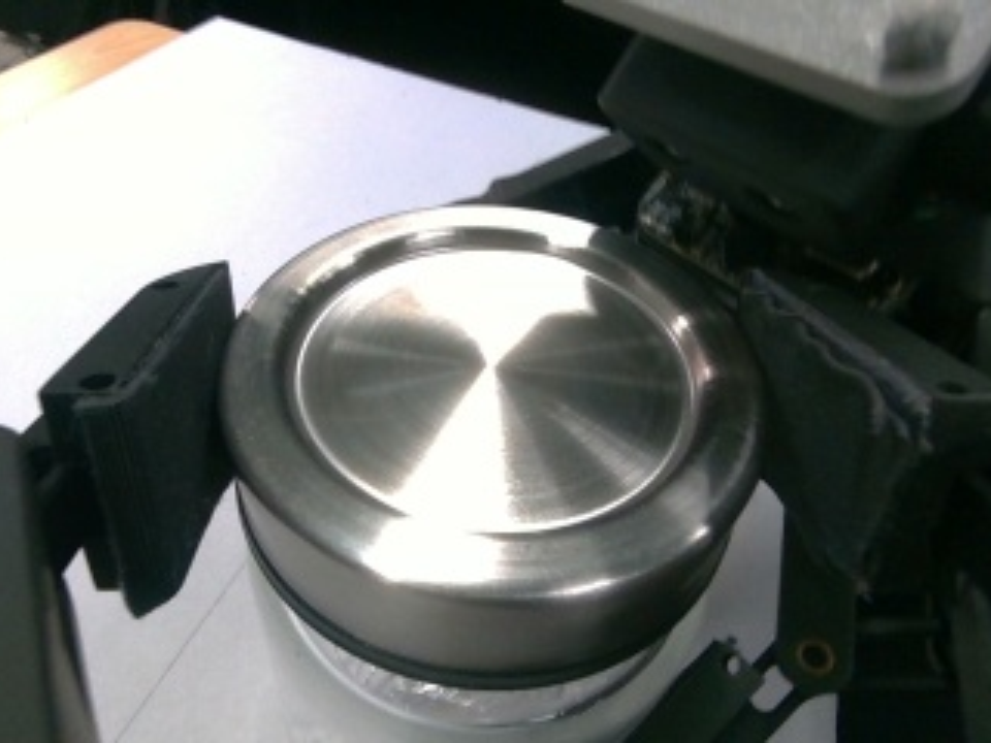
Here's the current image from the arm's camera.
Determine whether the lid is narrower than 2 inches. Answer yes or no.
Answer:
no
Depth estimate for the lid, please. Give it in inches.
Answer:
Its depth is about 3.6 inches.
